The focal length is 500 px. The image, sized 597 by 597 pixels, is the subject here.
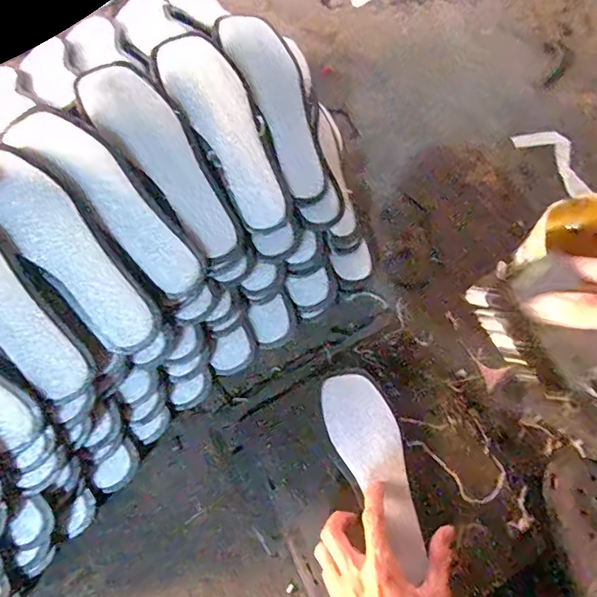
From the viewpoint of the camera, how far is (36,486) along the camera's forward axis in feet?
1.541

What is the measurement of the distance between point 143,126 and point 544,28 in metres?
0.747

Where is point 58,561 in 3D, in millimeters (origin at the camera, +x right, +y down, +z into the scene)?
(-256, 281, 530)

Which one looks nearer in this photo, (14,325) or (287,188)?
(14,325)

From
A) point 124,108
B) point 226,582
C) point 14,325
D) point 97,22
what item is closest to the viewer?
point 14,325

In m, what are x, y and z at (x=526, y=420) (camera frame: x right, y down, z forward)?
(0.274, 0.147, 0.597)

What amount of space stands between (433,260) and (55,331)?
487 millimetres

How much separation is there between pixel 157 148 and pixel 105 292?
0.156 meters

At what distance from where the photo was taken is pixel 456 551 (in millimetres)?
531

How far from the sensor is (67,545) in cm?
53.7

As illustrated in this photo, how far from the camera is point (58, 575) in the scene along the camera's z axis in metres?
0.528

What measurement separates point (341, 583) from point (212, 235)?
360mm

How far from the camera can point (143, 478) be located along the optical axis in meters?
0.566

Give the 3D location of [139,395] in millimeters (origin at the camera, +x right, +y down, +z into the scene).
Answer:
(-175, 107, 545)

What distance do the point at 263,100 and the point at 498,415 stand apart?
45.9 centimetres

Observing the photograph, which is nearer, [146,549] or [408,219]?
[146,549]

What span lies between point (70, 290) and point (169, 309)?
0.097 metres

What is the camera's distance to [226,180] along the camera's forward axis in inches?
21.01

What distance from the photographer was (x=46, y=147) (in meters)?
0.470

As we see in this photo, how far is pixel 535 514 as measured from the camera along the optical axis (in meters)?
0.529

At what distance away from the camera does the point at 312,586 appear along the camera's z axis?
1.688 ft

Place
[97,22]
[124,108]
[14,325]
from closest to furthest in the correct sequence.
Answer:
[14,325] → [124,108] → [97,22]

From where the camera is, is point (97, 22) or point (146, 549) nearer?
point (146, 549)
